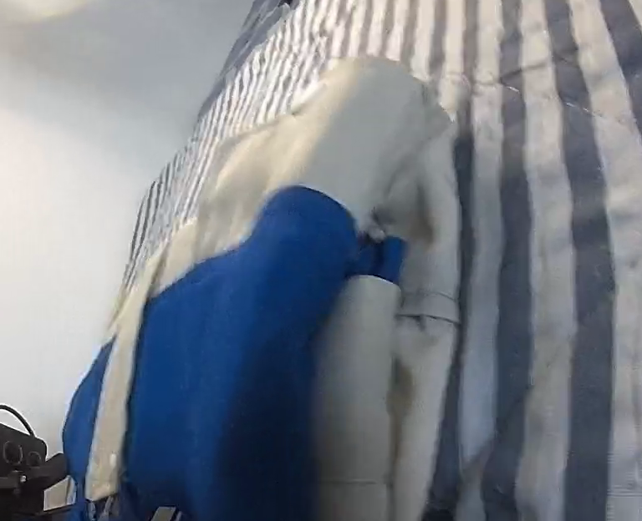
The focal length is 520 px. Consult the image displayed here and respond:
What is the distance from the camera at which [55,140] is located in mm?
735

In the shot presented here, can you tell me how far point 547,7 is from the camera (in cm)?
15.2

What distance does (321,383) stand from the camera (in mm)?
112

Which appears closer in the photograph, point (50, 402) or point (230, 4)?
point (50, 402)

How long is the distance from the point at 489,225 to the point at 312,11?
37.6 cm

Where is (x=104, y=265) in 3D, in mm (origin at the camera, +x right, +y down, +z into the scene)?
(-320, -2, 724)

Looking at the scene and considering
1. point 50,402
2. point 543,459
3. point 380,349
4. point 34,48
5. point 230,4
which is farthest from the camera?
point 230,4

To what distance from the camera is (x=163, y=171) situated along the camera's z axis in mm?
764

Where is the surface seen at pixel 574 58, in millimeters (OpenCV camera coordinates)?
(73, -63, 131)

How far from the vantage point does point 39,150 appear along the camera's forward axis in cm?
71.7

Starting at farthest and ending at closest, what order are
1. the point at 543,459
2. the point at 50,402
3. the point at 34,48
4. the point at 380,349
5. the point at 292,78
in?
the point at 34,48 > the point at 50,402 > the point at 292,78 > the point at 380,349 > the point at 543,459

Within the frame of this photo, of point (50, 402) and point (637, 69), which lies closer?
point (637, 69)

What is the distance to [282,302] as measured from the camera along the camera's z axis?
0.114 meters

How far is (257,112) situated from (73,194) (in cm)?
44.3

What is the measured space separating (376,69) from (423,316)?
76mm

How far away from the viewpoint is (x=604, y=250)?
9.9cm

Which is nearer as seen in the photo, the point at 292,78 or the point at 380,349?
the point at 380,349

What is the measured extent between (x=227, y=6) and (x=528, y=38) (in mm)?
1021

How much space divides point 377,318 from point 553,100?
0.268ft

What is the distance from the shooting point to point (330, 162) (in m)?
0.134

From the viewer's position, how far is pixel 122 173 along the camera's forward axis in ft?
2.567

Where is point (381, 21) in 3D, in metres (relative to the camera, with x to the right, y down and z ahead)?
(0.036, -0.143, 0.280)

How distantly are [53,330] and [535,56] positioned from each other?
2.267 feet
